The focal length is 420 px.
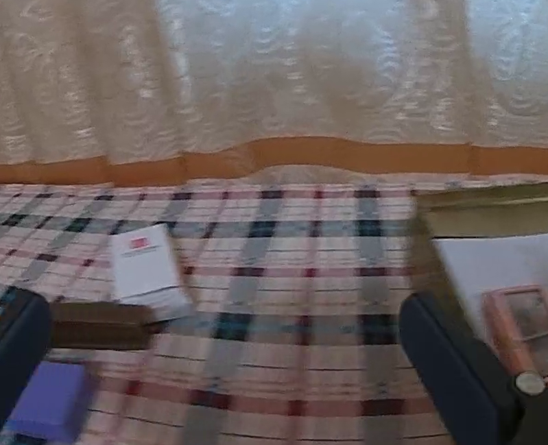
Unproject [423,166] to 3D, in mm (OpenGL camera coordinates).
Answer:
(145, 51, -385)

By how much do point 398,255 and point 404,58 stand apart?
168mm

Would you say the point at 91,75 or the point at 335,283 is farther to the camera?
the point at 91,75

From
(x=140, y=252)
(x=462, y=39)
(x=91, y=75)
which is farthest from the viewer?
(x=91, y=75)

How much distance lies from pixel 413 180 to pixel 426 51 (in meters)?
0.121

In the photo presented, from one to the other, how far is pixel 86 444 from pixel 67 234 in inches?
8.72

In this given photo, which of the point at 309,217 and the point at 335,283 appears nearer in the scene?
the point at 335,283

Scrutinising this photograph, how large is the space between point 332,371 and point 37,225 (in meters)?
0.303

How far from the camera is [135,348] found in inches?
8.83

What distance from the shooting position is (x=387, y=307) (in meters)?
0.251

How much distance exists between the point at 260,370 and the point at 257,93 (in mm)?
263

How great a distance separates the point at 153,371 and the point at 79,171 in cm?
29.4

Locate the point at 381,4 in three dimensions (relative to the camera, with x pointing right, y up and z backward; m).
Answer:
(0.095, 0.177, -0.308)

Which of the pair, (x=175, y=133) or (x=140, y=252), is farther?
(x=175, y=133)

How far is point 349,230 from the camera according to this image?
0.328 meters

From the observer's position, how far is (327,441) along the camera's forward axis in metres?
0.175

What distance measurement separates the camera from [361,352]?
0.728 ft

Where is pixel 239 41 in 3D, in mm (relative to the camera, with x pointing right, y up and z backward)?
(-28, 161, -349)

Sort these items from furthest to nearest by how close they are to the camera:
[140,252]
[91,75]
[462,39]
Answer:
[91,75] > [462,39] > [140,252]

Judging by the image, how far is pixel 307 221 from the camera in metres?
0.344

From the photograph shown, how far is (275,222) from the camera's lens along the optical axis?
0.345m

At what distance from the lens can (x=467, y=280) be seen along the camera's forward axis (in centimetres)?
24.6

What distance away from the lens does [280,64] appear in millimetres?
370
